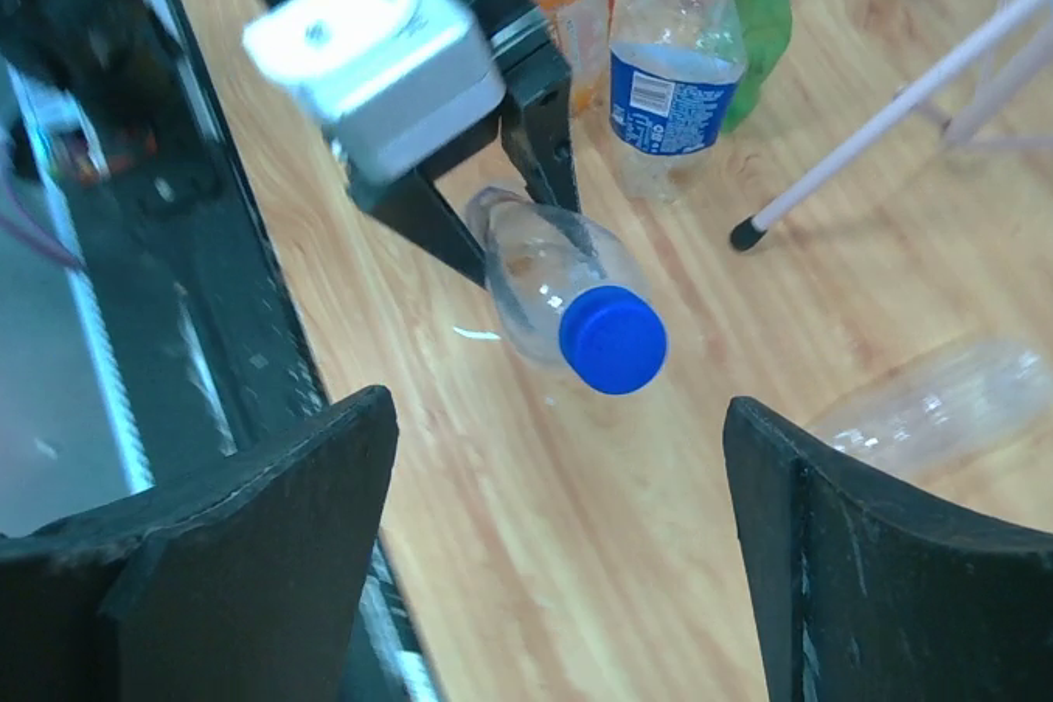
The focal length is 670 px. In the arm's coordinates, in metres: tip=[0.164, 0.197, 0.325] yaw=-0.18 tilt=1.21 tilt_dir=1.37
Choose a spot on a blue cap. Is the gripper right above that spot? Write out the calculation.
Blue cap: at (611, 325)
Spot straight below the gripper: (561, 505)
Offset right in the picture: about 0.016 m
Offset up in the picture: about 0.031 m
Picture right, in the arm's axes = (cos(yaw), sin(yaw)) = (cos(-0.18), sin(-0.18)) = (0.984, -0.179)
Picture up, in the arm's axes = (-sin(yaw), cos(yaw)) = (0.179, 0.984)
Move = offset right * picture right + offset up * picture up = 0.016 * (0.984, -0.179) + 0.031 * (0.179, 0.984) = (0.021, 0.028) m
New position = tip + move = (0.164, 0.197) + (0.021, 0.028) = (0.185, 0.225) m
Distance to move = sqrt(0.021^2 + 0.028^2) = 0.035 m
Lined up (within 0.02 m)? 0.035 >= 0.02, so no
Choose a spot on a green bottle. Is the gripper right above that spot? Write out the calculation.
Green bottle: at (775, 17)
Spot straight below the gripper: (561, 505)
Offset right in the picture: about 0.139 m
Offset up in the picture: about 0.300 m
Picture right, in the arm's axes = (cos(yaw), sin(yaw)) = (cos(-0.18), sin(-0.18)) = (0.984, -0.179)
Picture up, in the arm's axes = (-sin(yaw), cos(yaw)) = (0.179, 0.984)
Move = offset right * picture right + offset up * picture up = 0.139 * (0.984, -0.179) + 0.300 * (0.179, 0.984) = (0.190, 0.270) m
New position = tip + move = (0.164, 0.197) + (0.190, 0.270) = (0.354, 0.467) m
Distance to move = sqrt(0.190^2 + 0.270^2) = 0.330 m
Lined up (within 0.02 m)? 0.330 >= 0.02, so no
